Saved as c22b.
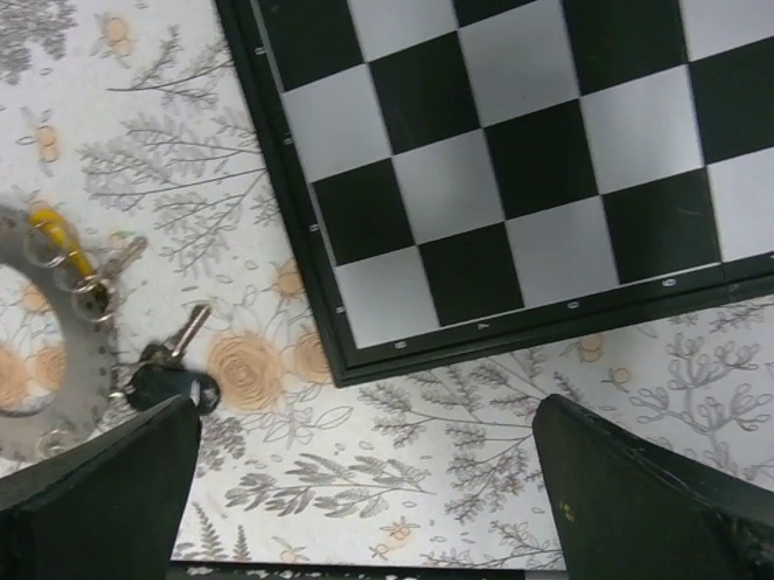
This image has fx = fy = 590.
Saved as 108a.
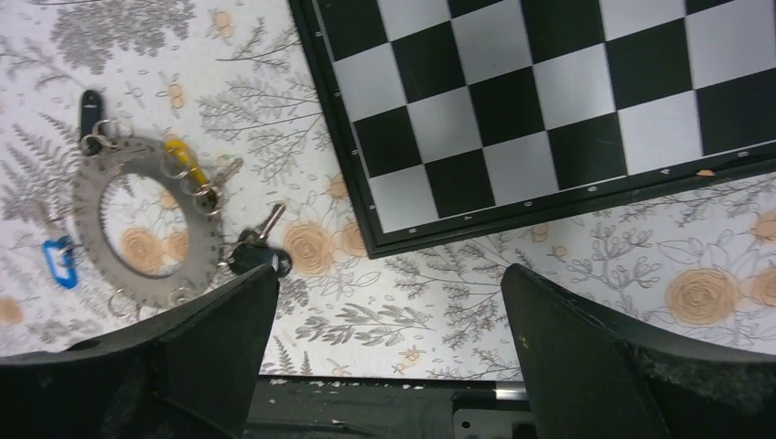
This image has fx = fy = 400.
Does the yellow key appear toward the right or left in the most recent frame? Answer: left
